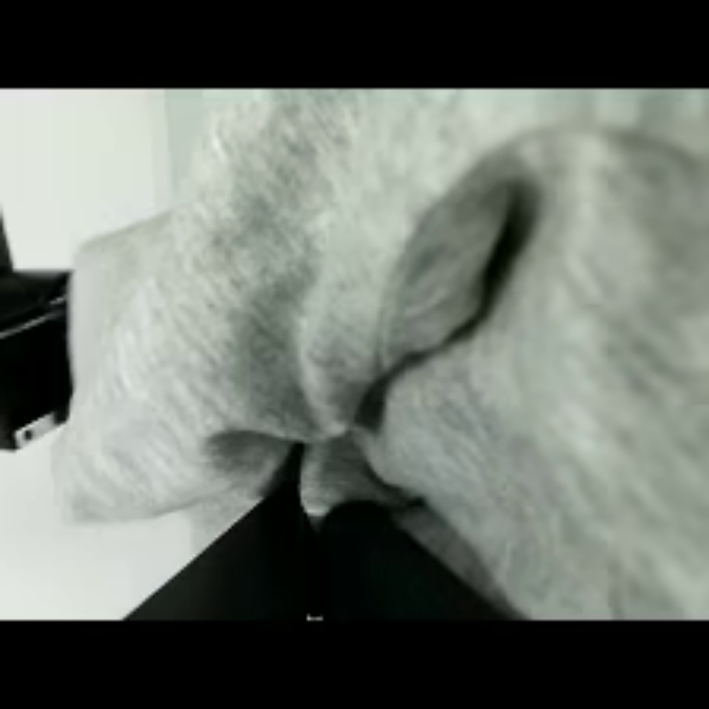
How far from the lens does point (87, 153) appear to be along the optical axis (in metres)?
0.90

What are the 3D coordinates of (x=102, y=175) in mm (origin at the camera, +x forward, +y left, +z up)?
(909, 257, 273)

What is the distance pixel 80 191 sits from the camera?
0.91m

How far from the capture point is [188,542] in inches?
42.81

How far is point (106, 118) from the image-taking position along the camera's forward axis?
891 mm

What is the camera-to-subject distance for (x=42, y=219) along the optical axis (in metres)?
0.90

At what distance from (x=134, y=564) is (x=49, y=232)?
0.48 metres

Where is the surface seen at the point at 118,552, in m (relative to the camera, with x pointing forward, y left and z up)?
(1.042, 0.271, -0.228)

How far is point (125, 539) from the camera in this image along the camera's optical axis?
3.422ft

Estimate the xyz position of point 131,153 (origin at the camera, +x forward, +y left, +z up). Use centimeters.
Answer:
(91.1, 22.1, 30.2)

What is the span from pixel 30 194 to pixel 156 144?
168 millimetres

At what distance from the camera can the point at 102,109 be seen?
2.909ft

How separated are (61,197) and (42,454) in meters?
0.33

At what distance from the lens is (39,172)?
887 mm

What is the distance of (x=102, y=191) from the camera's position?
0.92 m
